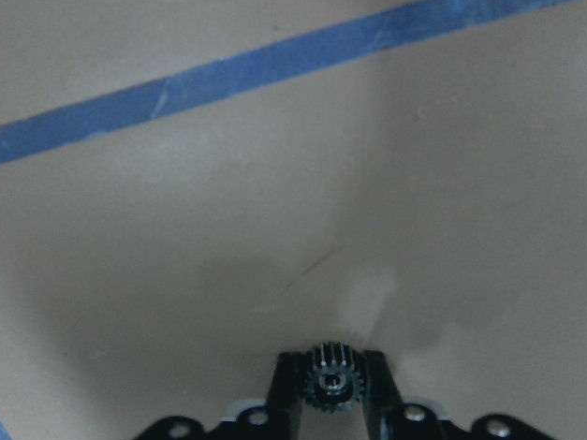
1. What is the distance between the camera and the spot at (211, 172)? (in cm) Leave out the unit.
13.1
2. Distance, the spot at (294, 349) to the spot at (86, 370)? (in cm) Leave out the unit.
7.4
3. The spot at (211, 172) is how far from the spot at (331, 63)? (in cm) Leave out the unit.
4.7
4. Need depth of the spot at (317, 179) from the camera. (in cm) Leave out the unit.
13.2
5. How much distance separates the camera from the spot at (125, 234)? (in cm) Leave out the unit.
13.6
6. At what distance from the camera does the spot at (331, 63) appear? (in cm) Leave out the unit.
12.1
